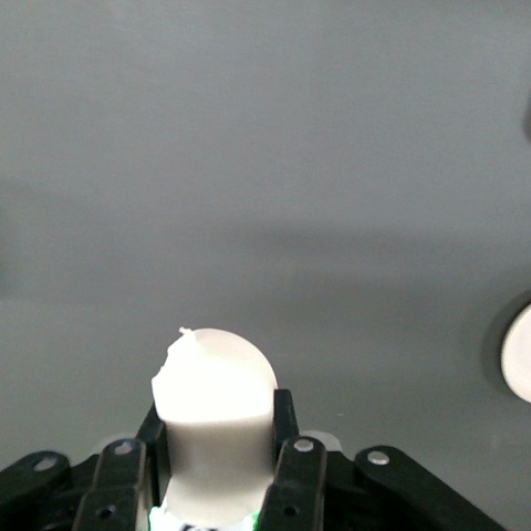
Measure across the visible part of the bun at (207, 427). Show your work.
True size ≈ 3.3 cm
Opposite edges: (166, 427), (272, 427)
Size in the image = 272 - 166 = 106 px
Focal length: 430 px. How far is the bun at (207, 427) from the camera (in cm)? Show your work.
Distance from the camera = focal length · true size / size in the image = 430 · 3.3 / 106 = 13.4 cm
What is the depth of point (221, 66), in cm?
47.0
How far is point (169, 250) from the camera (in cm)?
54.2
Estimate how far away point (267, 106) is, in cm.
48.6
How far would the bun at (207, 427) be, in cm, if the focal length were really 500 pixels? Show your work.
Distance from the camera = focal length · true size / size in the image = 500 · 3.3 / 106 = 15.6 cm
